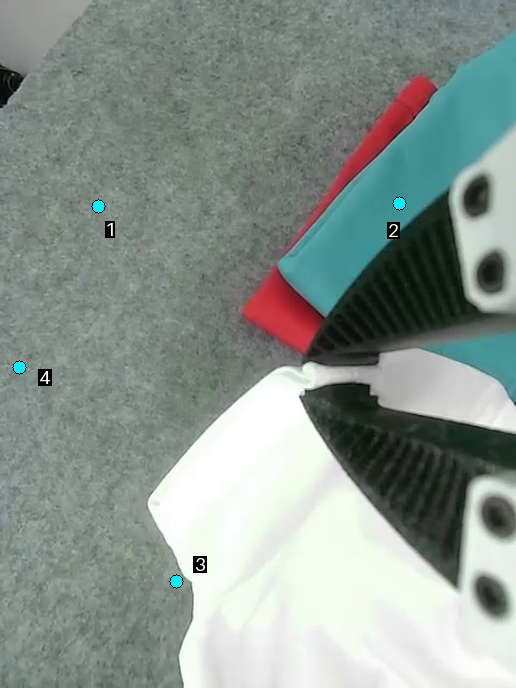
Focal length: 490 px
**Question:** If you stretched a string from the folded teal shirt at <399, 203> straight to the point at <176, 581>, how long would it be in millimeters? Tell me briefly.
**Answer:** Approximately 217 millimeters.

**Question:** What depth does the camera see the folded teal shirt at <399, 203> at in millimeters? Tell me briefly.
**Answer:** Somewhere near 251 millimeters.

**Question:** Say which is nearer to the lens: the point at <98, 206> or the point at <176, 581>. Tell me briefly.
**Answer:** That would be the point at <176, 581>.

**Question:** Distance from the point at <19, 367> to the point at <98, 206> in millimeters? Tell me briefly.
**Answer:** They're about 102 millimeters apart.

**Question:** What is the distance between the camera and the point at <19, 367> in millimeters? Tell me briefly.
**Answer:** Looks like 260 millimeters.

